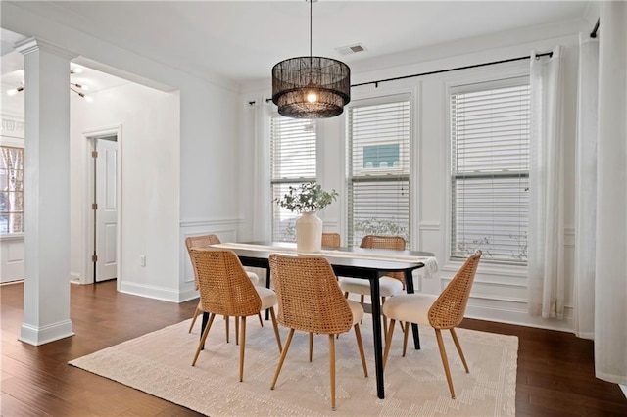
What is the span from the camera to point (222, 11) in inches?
132

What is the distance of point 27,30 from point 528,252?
462 cm

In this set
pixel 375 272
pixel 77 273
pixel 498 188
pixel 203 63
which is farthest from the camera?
pixel 77 273

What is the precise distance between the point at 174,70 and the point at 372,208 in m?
2.77

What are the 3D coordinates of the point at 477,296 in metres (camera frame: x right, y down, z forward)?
(1.64, 0.88, 3.94)

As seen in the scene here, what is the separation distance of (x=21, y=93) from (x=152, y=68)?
2852 millimetres

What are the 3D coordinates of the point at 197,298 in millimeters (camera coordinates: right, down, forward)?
(-1416, 1094, 4805)

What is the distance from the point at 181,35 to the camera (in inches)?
152

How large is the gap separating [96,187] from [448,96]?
4830 millimetres

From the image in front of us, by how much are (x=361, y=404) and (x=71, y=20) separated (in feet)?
12.6

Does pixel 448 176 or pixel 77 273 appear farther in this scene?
pixel 77 273

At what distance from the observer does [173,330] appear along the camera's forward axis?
352cm

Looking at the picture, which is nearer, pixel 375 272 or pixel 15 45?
pixel 375 272

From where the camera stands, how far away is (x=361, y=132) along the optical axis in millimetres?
4617

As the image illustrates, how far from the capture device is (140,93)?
493 cm

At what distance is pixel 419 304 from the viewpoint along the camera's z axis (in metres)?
2.53

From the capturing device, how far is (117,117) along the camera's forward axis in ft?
17.0

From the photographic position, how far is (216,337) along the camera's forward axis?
3312mm

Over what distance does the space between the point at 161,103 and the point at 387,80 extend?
2683mm

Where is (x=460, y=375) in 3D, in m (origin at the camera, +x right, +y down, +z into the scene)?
(0.97, 1.10, 2.58)

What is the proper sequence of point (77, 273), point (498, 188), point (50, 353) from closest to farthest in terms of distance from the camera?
point (50, 353)
point (498, 188)
point (77, 273)

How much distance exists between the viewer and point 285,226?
17.1 ft

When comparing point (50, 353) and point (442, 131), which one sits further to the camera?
point (442, 131)
